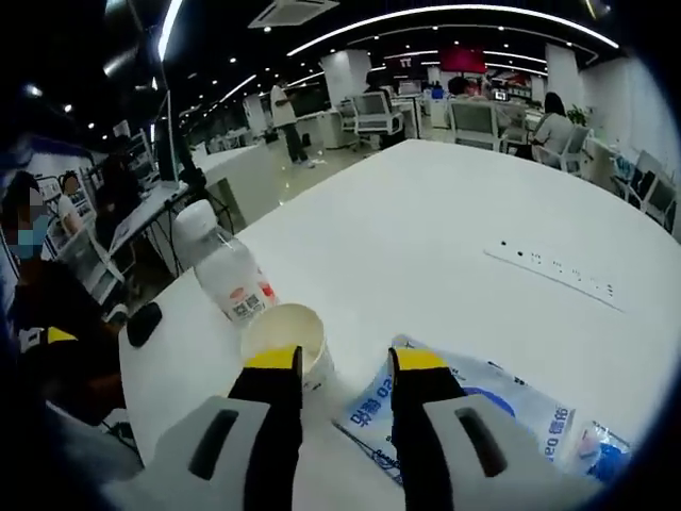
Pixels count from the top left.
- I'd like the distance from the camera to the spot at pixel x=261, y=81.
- 443cm
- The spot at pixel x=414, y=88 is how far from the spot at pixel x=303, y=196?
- 335cm
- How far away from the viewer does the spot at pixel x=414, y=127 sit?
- 321cm
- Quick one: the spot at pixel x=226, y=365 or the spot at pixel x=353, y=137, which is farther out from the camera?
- the spot at pixel x=353, y=137
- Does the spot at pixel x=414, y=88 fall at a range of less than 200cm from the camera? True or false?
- false
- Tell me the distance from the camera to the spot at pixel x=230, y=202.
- 176cm
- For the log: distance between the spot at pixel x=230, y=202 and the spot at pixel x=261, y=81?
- 505cm
